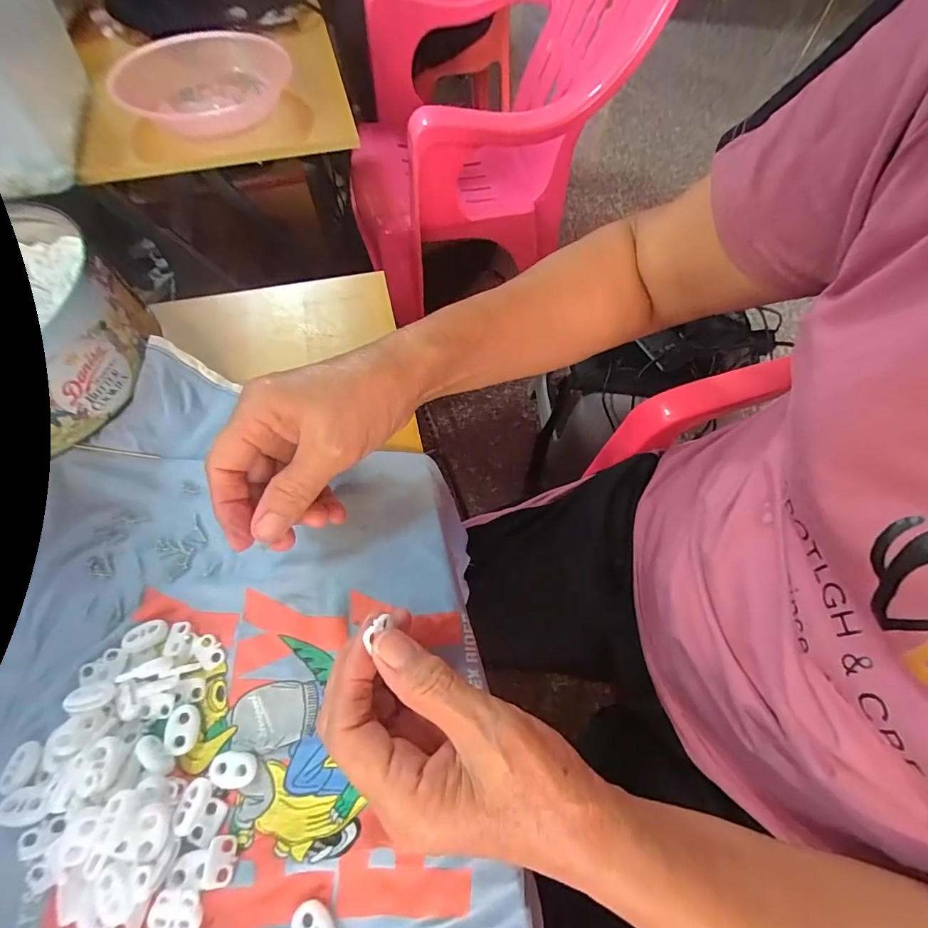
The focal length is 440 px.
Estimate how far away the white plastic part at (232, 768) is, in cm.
22.4
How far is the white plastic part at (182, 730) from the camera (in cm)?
23.1
